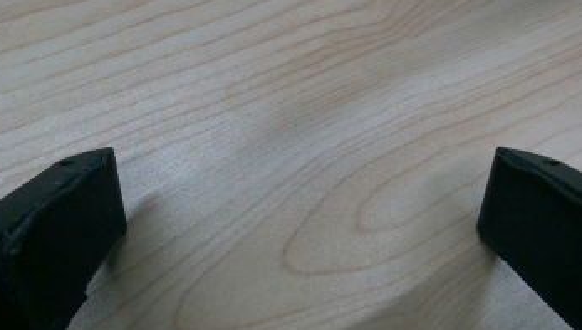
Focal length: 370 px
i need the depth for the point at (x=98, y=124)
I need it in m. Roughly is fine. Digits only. 0.11
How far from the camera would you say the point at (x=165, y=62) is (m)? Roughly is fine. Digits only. 0.12
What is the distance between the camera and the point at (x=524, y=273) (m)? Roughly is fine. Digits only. 0.08
